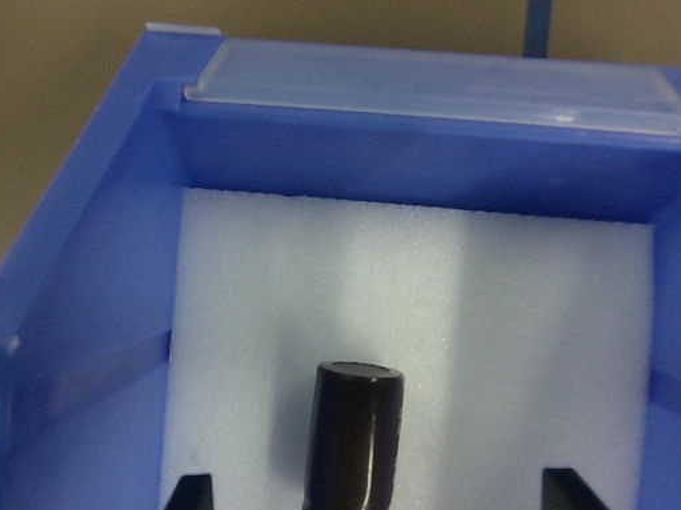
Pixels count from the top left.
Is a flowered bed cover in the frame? No.
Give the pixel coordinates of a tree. There isn't a tree in this view.
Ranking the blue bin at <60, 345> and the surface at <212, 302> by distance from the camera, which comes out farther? Between the blue bin at <60, 345> and the surface at <212, 302>, the object deeper in the scene is the surface at <212, 302>.
